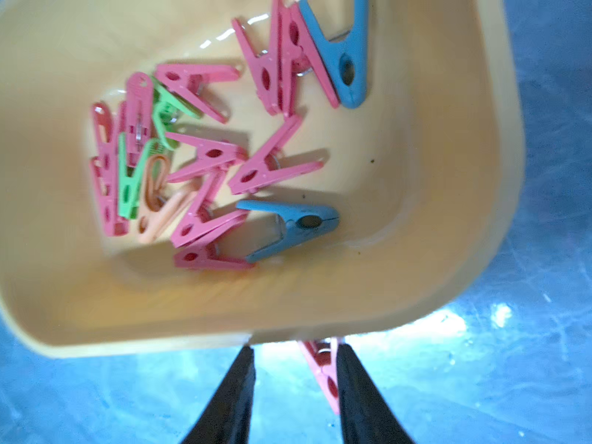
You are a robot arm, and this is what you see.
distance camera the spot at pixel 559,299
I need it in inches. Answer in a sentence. It's roughly 4.7 inches from the lens.
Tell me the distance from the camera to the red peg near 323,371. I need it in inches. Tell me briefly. 5.5 inches, roughly.
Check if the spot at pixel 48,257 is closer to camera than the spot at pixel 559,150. no
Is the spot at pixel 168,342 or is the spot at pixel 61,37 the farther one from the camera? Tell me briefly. The spot at pixel 61,37.
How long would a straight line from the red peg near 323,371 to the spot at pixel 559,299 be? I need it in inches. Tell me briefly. Looks like 4.6 inches.
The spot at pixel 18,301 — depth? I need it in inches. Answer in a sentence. It's about 4.6 inches away.
